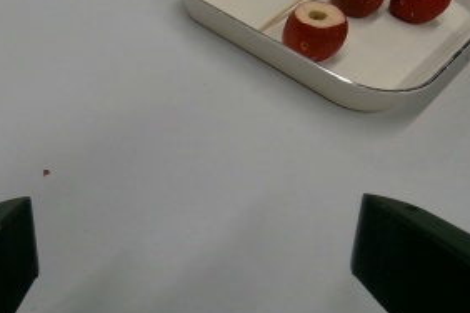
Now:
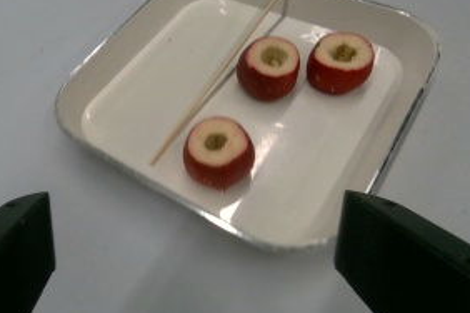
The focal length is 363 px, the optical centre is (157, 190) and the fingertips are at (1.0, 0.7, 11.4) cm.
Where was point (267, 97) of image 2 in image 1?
[355, 11]
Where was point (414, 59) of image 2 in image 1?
out of view
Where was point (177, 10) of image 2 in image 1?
out of view
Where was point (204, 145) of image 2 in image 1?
[308, 15]
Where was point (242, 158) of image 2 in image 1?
[339, 28]
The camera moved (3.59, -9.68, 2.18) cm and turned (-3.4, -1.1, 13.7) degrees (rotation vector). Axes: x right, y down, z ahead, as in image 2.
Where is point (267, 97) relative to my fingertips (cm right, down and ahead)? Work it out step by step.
Same point in image 1: (355, 11)
Lens distortion: small
Corrected for the turn = (355, 11) rotated by (3.4, 1.1, -13.7) degrees = (318, -64)
Shift in y = -64 - 97 = -161 px
Pixels from centre = -64 - 190 = -254 px
Depth = (focal length · move down - pixels from centre · move ahead) / shift = (363 · (-9.68) - (-254) · 2.18) / (-161) = (-3513.84 - (-553.72)) / (-161) = -2960.12 / (-161) = 18.4 cm
Right of the camera = (x - centre x) · depth / focal length = (267 - 157) · 18.4 / 363 = 5.6 cm
Down from the camera = (y - centre y) · depth / focal length = (97 - 190) · 18.4 / 363 = -4.7 cm
Offset = (right, down, depth) - fingertips = (5.6, -4.7, 18.4) - (1.0, 0.7, 11.4) = (4.6, -5.4, 7.0) cm
Is that point where the fingertips would close? no
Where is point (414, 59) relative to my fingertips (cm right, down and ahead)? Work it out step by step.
Same point in image 1: out of view, so can't triangulate
Depth by eye ≈ 18.0 cm
Right of the camera ≈ 12.9 cm
Down from the camera ≈ -6.6 cm
Offset = (right, down, depth) - fingertips = (12.9, -6.6, 18.0) - (1.0, 0.7, 11.4) = (11.9, -7.3, 6.6) cm
Is that point where the fingertips would close? no
